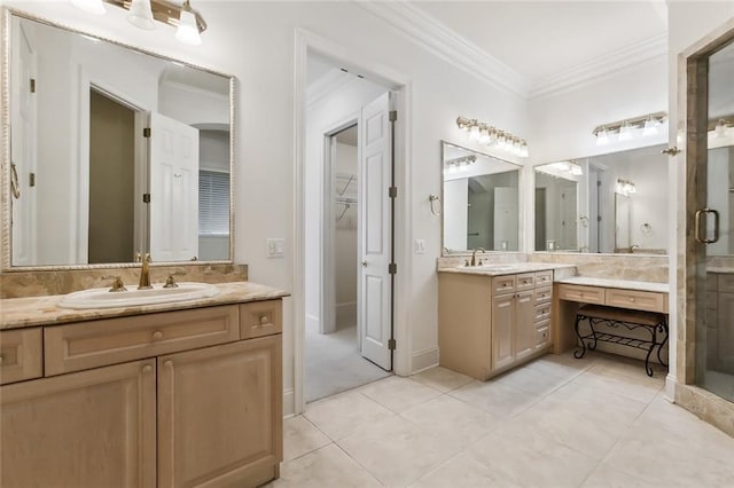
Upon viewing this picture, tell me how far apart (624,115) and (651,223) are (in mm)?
1104

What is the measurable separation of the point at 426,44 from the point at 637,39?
1952 millimetres

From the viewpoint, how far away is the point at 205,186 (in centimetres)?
193

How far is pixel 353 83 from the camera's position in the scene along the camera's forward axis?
3.45 meters

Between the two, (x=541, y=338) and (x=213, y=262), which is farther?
(x=541, y=338)

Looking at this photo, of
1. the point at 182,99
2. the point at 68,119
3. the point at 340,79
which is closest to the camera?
the point at 68,119

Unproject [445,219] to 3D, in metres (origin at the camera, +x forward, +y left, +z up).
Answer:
(3.10, -0.72, 0.23)

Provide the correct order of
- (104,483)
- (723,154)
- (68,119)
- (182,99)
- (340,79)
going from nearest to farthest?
(104,483)
(68,119)
(182,99)
(723,154)
(340,79)

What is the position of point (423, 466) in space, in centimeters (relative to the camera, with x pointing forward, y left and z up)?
(167, -28, -110)

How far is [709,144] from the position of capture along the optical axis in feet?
7.29

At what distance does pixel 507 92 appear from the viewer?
379 centimetres

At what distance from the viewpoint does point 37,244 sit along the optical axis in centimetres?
149

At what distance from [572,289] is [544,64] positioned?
2315 mm

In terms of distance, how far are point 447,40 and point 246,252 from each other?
2570mm

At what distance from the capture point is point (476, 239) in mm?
3424

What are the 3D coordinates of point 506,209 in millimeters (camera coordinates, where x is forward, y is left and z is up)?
(3811, -1567, 393)

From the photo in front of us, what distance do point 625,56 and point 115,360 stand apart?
4534mm

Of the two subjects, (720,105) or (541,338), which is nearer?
(720,105)

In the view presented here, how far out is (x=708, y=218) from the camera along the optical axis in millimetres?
2207

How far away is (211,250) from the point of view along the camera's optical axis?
6.29 feet

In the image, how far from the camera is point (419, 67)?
2900 millimetres

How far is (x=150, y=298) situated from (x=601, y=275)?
3.90m
